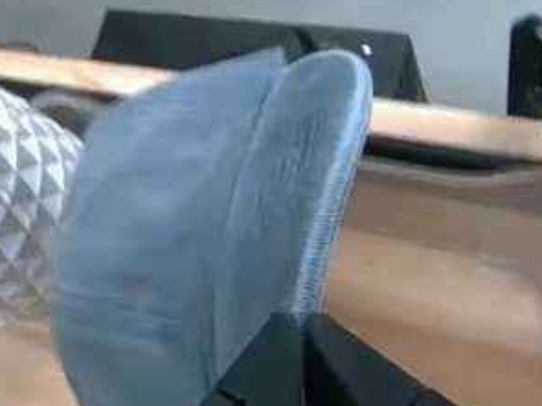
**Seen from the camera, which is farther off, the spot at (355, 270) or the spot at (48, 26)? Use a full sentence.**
Between the spot at (48, 26) and the spot at (355, 270), the one that lies farther from the camera is the spot at (48, 26).

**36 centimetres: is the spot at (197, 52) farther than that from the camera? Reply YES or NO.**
YES.

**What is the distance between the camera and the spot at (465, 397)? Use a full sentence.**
The scene depth at the spot at (465, 397) is 27.4 centimetres.

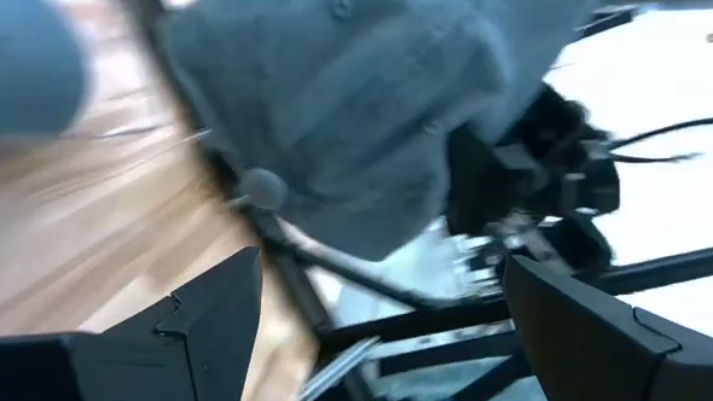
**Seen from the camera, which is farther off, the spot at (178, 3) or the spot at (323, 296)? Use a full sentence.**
Between the spot at (323, 296) and the spot at (178, 3), the one that lies farther from the camera is the spot at (323, 296).

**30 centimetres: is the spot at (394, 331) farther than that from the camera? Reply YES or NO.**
YES.

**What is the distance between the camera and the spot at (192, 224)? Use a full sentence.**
The scene depth at the spot at (192, 224) is 52.7 centimetres.

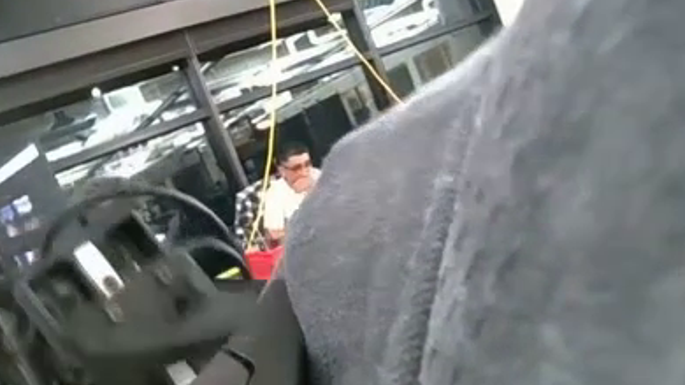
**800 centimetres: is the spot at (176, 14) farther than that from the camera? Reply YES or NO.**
NO.

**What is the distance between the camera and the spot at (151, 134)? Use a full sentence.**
The scene depth at the spot at (151, 134) is 368.0 centimetres.

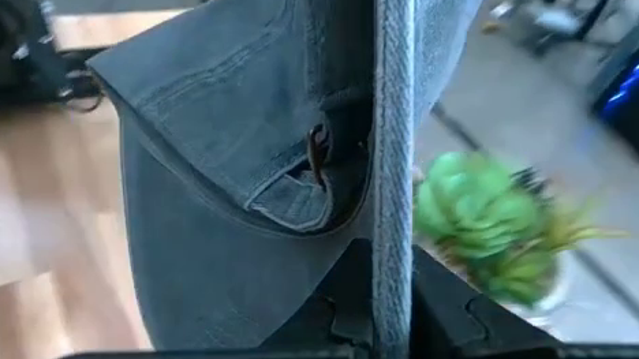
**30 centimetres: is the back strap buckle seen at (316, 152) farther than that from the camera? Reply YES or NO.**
NO.

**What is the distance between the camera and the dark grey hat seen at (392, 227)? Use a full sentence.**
The scene depth at the dark grey hat seen at (392, 227) is 7.2 centimetres.

